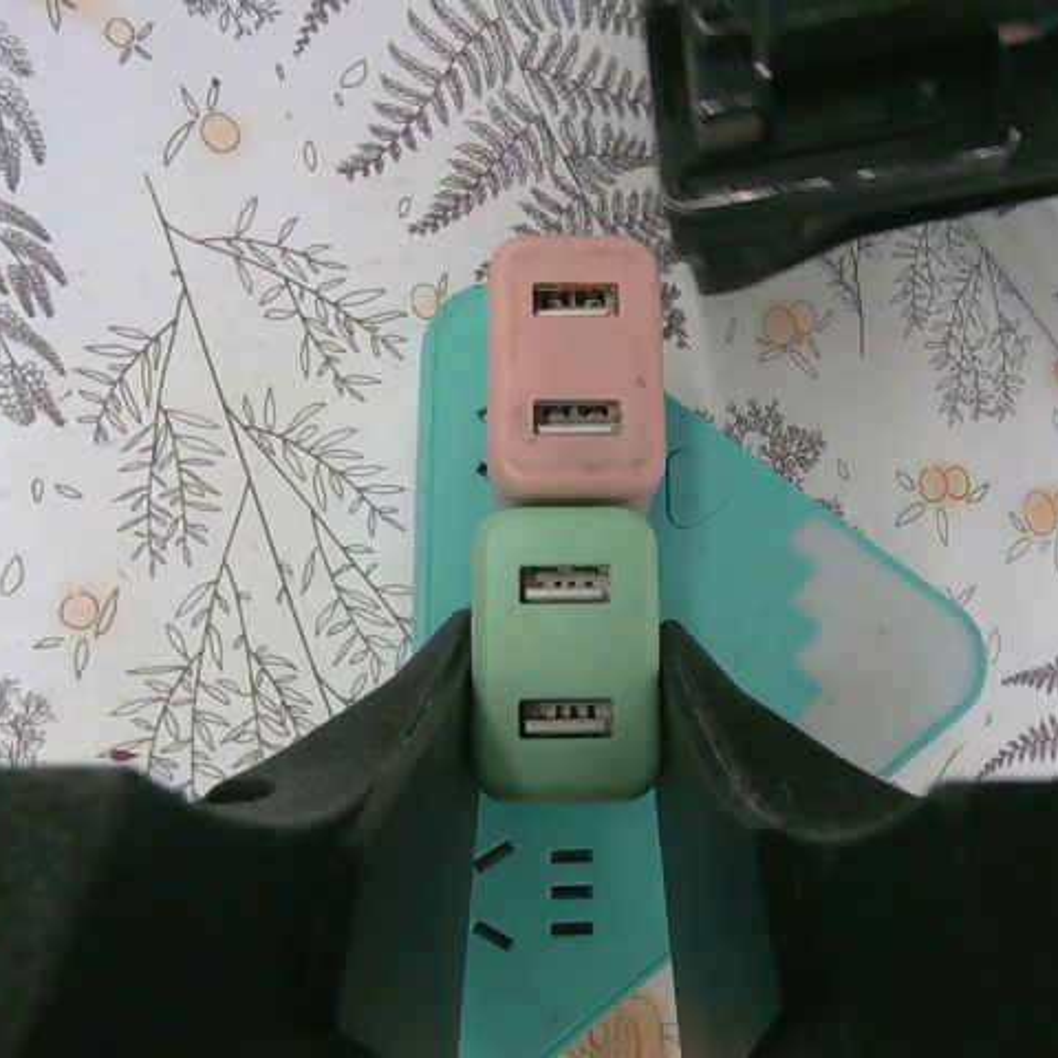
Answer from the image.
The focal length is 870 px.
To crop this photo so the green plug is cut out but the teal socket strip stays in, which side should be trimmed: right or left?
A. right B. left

B

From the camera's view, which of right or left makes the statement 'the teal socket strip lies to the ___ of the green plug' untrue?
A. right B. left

B

